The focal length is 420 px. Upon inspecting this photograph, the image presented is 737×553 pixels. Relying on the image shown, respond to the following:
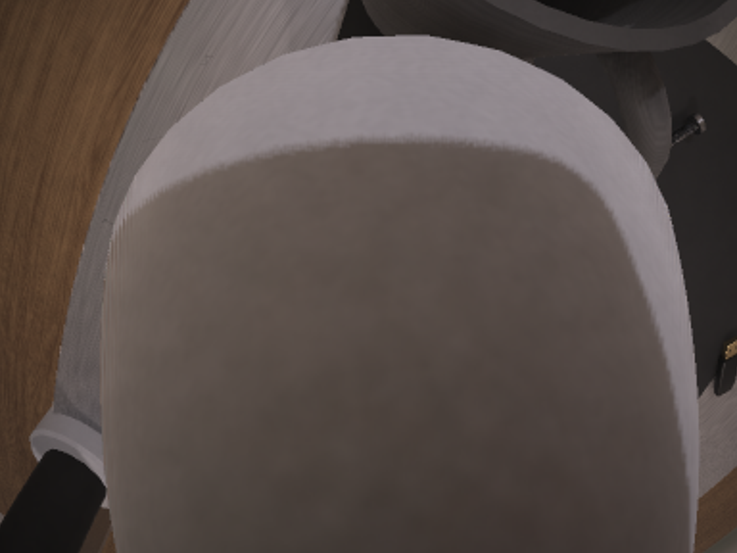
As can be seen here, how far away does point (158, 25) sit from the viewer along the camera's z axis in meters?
0.863

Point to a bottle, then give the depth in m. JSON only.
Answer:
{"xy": [398, 356], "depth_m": 0.014}

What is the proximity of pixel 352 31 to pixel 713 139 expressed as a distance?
0.562 feet

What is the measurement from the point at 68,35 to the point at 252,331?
4.582 ft

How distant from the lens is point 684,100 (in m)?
0.136

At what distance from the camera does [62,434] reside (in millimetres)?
219

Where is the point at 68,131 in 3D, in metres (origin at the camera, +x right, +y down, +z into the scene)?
(-0.914, -0.426, 0.984)

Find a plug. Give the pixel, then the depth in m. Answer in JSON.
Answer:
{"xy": [728, 367], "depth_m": 0.195}

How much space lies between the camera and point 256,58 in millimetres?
138

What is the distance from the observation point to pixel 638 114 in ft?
0.190

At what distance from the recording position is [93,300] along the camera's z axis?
0.619 ft

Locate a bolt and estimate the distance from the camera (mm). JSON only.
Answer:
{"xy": [688, 127], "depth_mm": 136}

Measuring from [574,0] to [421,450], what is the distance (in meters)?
0.132

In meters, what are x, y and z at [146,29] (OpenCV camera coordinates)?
(-0.597, -0.646, 0.866)

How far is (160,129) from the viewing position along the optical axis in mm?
150

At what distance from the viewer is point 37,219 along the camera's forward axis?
111.2cm
